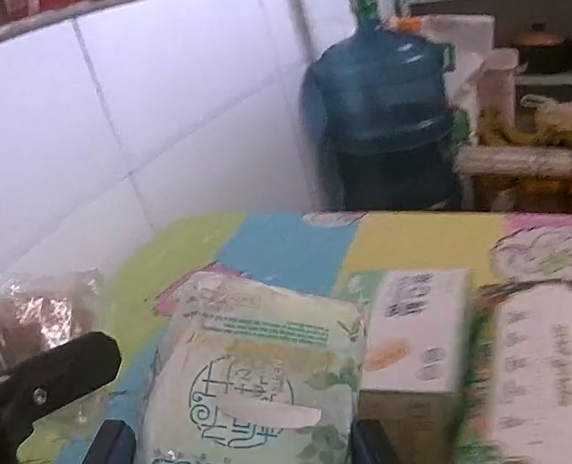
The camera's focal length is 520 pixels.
the floral tissue pack at pixel x=554, y=404 depth value (mm) ... 171
depth of the bag at pixel x=34, y=314 (mm) ... 172
the point at x=521, y=9 or the point at x=179, y=274 nearer camera ... point at x=179, y=274
